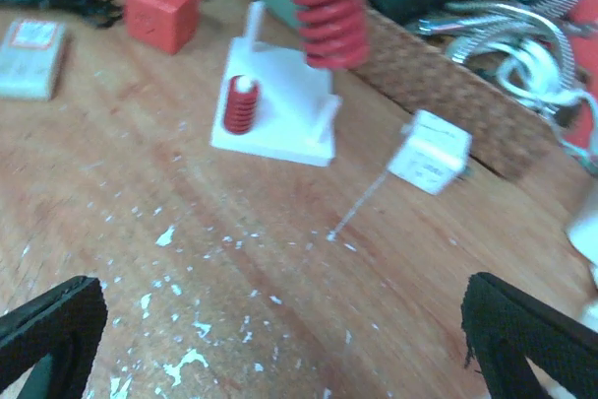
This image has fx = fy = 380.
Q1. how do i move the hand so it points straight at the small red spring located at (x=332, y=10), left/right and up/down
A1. About 1.8 cm to the right and 5.8 cm up.

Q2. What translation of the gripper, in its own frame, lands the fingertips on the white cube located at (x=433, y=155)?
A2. The hand-frame displacement from the fingertips to the white cube located at (x=433, y=155) is 14.0 cm to the right, 8.6 cm down and 25.7 cm forward.

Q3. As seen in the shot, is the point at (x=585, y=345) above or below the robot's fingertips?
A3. The point at (x=585, y=345) appears below the robot's fingertips in the shot.

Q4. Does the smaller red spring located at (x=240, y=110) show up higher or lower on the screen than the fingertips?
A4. In the camera image, the smaller red spring located at (x=240, y=110) appears higher than the fingertips.

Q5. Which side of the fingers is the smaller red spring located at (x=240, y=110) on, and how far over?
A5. Just about 4.1 cm to the left.

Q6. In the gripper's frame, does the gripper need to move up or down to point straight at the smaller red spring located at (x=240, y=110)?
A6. To aim directly at the smaller red spring located at (x=240, y=110), the end effector must shift, in its own frame, down.

